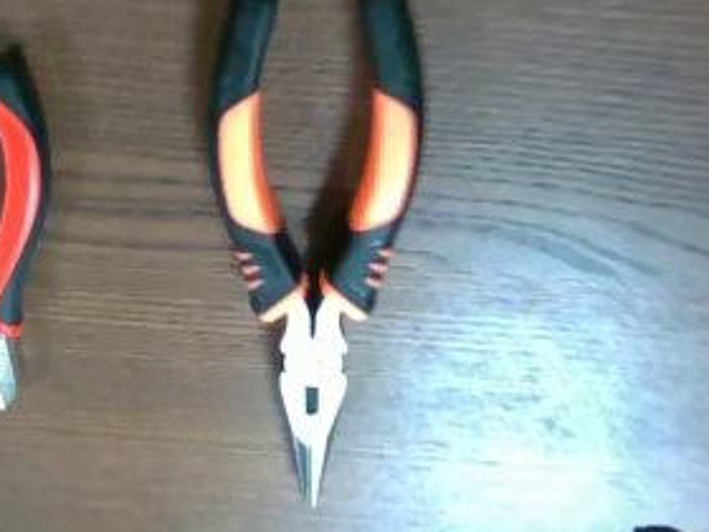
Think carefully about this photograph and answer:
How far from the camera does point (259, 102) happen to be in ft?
0.71

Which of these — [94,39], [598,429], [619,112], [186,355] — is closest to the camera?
[94,39]

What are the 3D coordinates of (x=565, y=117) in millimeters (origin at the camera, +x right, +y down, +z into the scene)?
(54, -39, 227)

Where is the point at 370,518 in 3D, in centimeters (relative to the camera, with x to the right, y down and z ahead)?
(0.5, 8.7, 29.0)

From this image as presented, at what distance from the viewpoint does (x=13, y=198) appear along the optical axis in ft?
0.68

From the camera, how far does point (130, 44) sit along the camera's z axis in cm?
20.5

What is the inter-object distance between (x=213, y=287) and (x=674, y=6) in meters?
0.14

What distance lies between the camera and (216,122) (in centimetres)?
20.2

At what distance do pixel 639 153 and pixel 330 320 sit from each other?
0.307 feet

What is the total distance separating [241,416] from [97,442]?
5.0 centimetres

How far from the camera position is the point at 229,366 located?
25.5 cm

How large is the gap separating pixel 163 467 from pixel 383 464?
74 millimetres

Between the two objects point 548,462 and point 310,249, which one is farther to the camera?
point 548,462

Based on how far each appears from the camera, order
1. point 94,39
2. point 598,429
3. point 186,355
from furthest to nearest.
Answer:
point 598,429, point 186,355, point 94,39

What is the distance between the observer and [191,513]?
0.929ft

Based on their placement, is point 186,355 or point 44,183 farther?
point 186,355

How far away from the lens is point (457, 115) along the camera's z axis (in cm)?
22.3

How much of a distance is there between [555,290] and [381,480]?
0.09m

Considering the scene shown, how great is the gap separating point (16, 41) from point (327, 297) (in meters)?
0.11

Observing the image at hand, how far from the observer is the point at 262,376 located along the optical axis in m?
0.26

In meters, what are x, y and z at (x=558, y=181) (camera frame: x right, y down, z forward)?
(0.054, -0.023, 0.235)

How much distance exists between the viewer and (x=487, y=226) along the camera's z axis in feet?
0.79

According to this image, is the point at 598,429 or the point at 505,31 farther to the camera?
the point at 598,429
